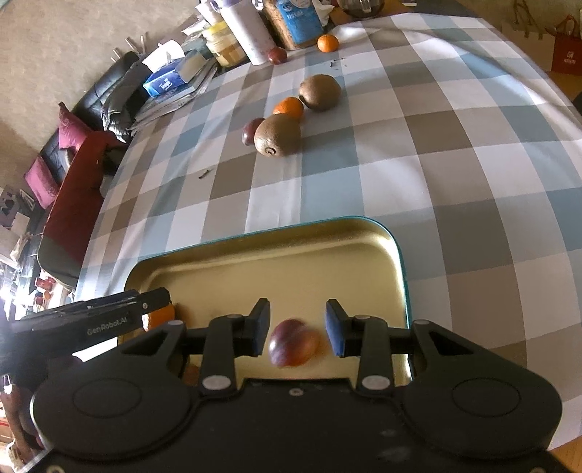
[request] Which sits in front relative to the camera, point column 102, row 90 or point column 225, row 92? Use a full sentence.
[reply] Of the two, point column 102, row 90 and point column 225, row 92, the one nearest the camera is point column 225, row 92.
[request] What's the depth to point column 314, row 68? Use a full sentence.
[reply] Point column 314, row 68 lies at roughly 15.6 inches from the camera.
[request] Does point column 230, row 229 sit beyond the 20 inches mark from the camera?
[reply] no
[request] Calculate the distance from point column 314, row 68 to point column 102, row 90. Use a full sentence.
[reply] distance from point column 314, row 68 to point column 102, row 90 is roughly 74.9 inches
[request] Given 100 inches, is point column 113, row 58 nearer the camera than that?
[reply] yes
